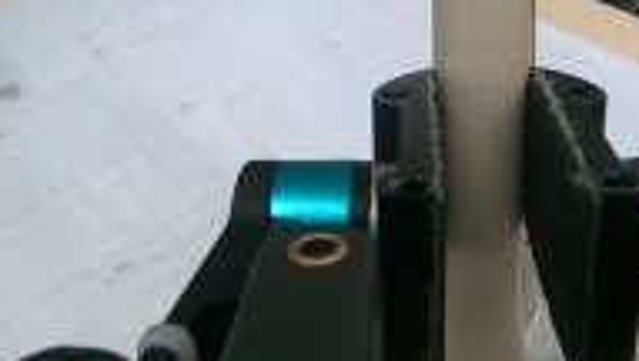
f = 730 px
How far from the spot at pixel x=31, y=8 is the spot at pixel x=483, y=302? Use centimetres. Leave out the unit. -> 65.9
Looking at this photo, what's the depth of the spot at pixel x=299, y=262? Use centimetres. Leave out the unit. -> 6.8
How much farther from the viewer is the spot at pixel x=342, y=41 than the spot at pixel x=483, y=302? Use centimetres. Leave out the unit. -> 43.2
